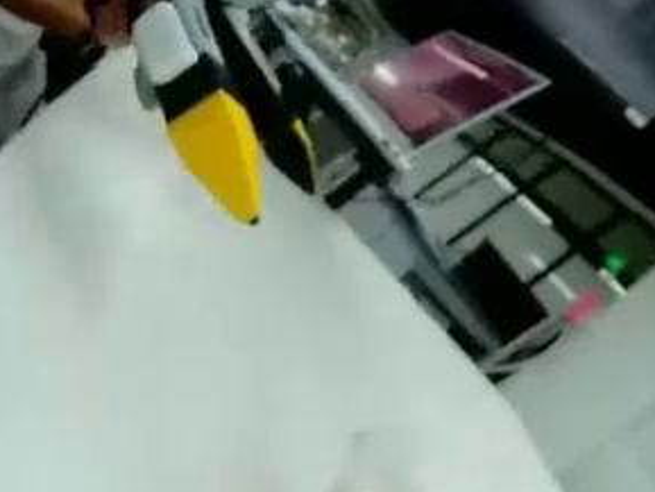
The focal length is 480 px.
Q1. camera to the point at (640,96) distance pls
A1. 545 millimetres

Q2. which of the point at (282,248) and the point at (352,100) does the camera see from farther away
A2. the point at (352,100)

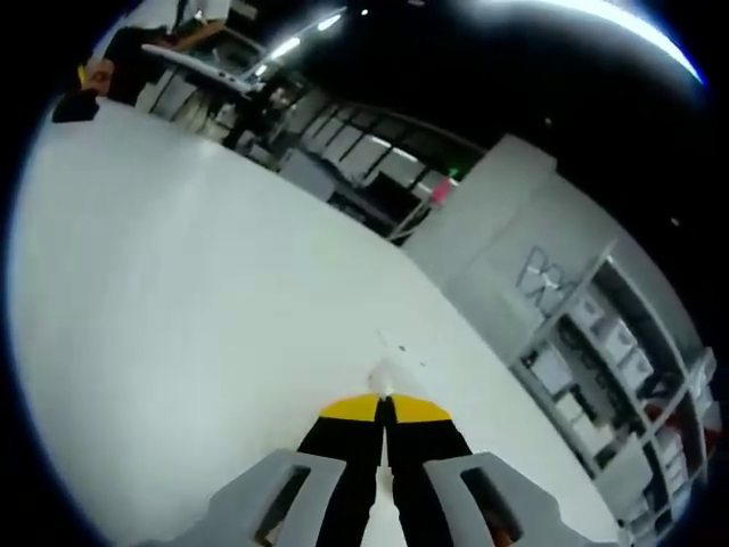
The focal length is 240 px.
Q3. camera to the point at (545,424) distance pls
A3. 510 millimetres

Q4. which of the point at (350,277) and the point at (201,180) does the camera see from farther away
A4. the point at (350,277)

